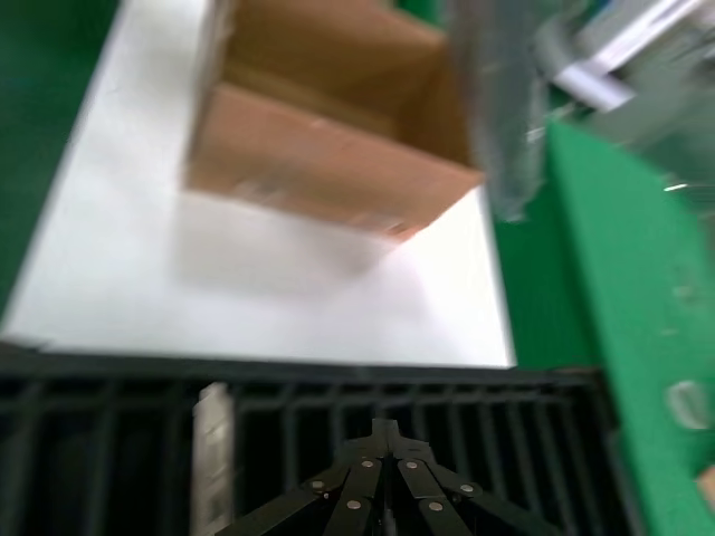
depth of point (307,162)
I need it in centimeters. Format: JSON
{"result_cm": 45.0}
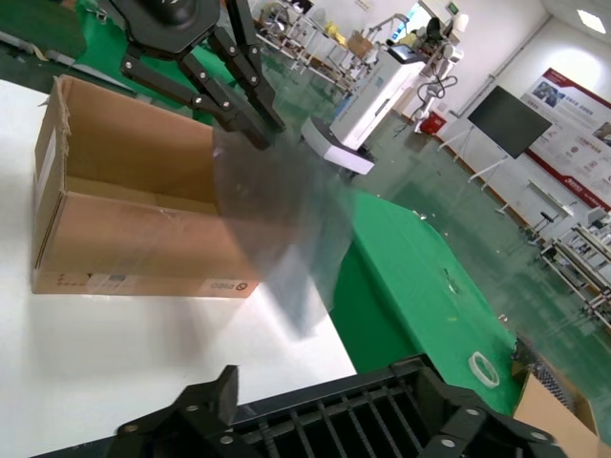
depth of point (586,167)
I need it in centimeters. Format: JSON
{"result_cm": 622.0}
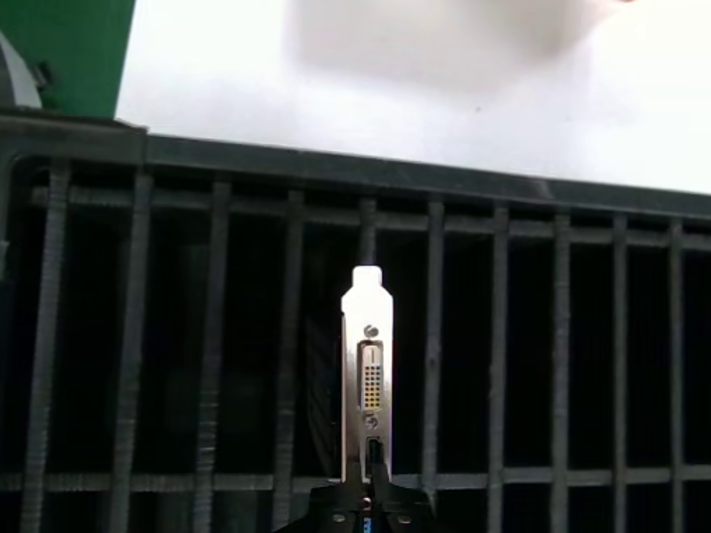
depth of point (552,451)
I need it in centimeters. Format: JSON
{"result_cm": 31.4}
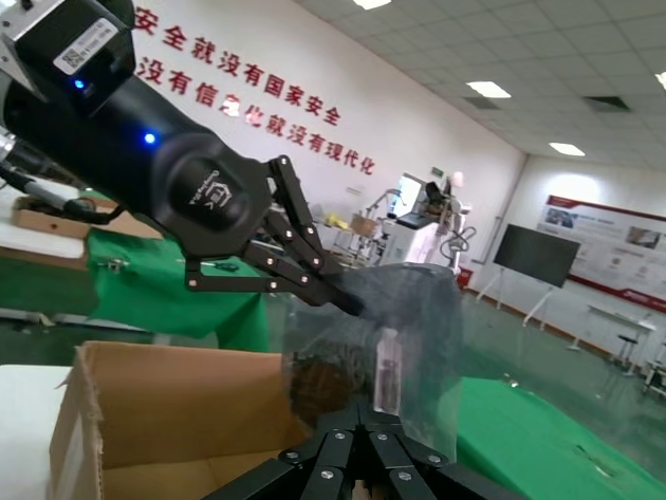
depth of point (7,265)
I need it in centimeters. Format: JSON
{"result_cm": 263.5}
